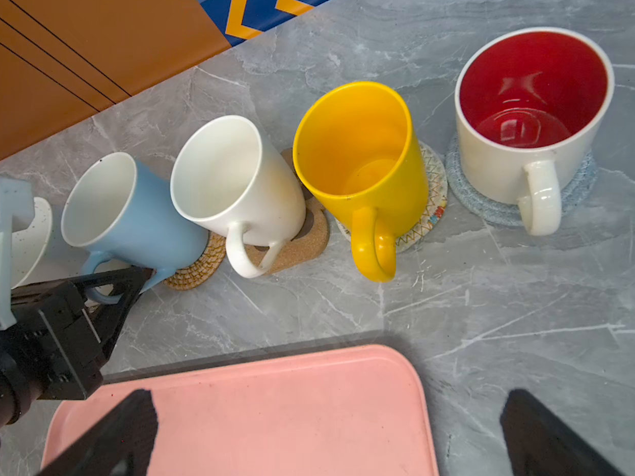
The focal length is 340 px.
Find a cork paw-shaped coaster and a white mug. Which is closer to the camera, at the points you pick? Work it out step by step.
Cork paw-shaped coaster: pixel (309, 243), depth ≈ 32.1 cm
White mug: pixel (210, 198), depth ≈ 28.8 cm
Compare the depths: 28.8 < 32.1
Closer: white mug
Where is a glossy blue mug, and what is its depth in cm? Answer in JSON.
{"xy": [122, 219], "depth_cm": 27.0}
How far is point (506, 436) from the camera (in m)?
0.09
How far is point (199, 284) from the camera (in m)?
0.36
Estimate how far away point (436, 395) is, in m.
0.24
